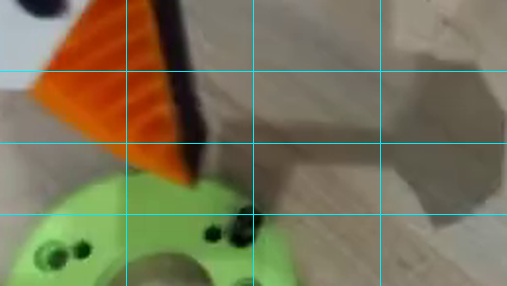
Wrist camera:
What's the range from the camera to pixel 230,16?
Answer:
About 270 millimetres.
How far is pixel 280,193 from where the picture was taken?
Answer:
Close to 252 millimetres.
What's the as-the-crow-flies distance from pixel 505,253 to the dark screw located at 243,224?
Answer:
Close to 96 millimetres.
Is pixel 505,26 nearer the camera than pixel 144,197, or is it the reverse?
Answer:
pixel 144,197
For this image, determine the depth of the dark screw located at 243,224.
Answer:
230 millimetres or so.
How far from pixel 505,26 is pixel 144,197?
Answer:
The distance is about 150 millimetres.
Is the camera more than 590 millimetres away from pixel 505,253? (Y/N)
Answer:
N.
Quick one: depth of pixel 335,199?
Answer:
252 millimetres or so.
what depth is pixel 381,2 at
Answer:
Approximately 271 millimetres.
